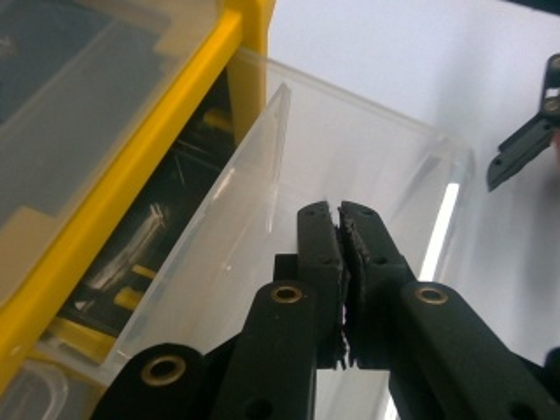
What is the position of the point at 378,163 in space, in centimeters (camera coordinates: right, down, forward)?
(4.6, -2.2, 17.5)

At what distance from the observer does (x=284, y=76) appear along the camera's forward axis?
0.145m

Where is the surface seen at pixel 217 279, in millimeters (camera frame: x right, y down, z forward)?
(-34, 39, 214)

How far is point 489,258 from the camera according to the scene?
230 mm

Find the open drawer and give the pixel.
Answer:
(350, 165)

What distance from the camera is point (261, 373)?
5.3 cm

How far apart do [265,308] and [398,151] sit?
11.4 cm

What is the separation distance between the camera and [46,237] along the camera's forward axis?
93 millimetres

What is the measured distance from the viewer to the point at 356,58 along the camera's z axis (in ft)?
0.977

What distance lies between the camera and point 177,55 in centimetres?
12.2

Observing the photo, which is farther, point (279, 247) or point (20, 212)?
point (279, 247)

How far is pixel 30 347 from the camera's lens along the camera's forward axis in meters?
0.092

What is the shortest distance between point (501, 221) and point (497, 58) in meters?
0.153

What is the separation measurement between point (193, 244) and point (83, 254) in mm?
35

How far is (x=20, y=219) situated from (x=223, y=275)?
0.130m

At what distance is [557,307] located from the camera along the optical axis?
21.7 cm

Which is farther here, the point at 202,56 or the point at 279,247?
the point at 279,247

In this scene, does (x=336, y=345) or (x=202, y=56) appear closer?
(x=336, y=345)
